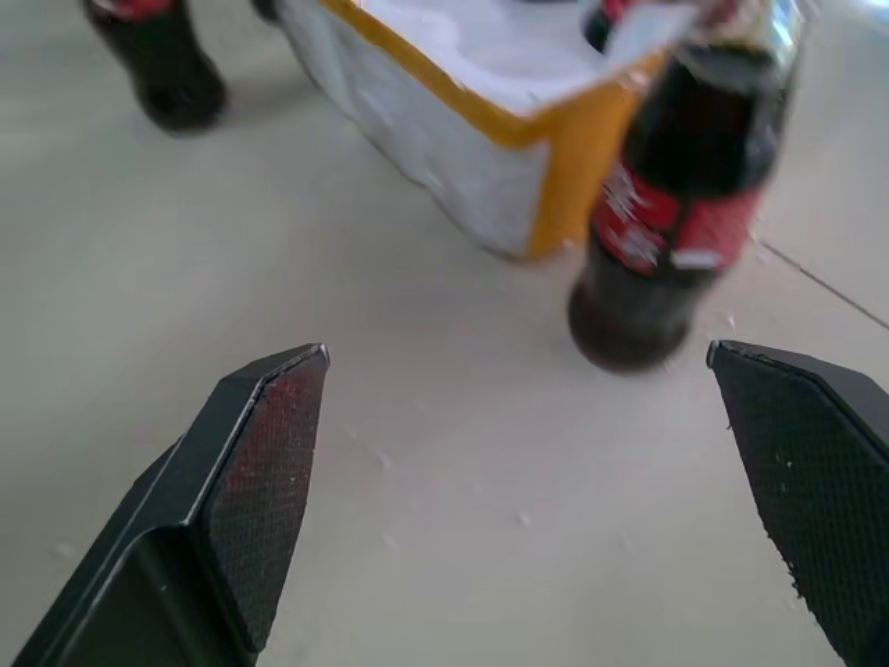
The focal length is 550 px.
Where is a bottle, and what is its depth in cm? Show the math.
Location: (674, 209)
Opposite edges: (617, 161), (753, 213)
Size in pixels = √((753 - 617)² + (213 - 161)²) = 146 px
Real size ≈ 4.9 cm
Distance = focal length × real size / size in pixels = 550 × 4.9 / 146 = 18.5 cm
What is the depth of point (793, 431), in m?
0.077
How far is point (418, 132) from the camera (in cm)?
28.2
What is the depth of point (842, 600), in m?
0.067
